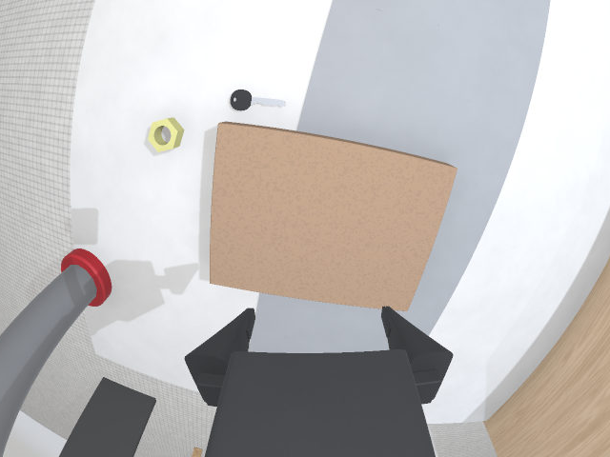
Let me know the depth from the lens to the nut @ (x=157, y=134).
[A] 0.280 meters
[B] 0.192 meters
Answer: [A] 0.280 meters
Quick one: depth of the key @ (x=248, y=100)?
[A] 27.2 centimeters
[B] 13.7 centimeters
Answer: [A] 27.2 centimeters
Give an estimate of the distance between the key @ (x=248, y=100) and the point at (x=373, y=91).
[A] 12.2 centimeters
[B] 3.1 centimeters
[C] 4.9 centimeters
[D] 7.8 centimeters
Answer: [A] 12.2 centimeters
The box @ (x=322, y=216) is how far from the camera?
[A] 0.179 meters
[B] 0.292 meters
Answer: [B] 0.292 meters
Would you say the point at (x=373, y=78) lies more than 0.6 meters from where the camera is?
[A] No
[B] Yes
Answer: [A] No
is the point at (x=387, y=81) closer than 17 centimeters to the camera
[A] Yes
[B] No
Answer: [B] No
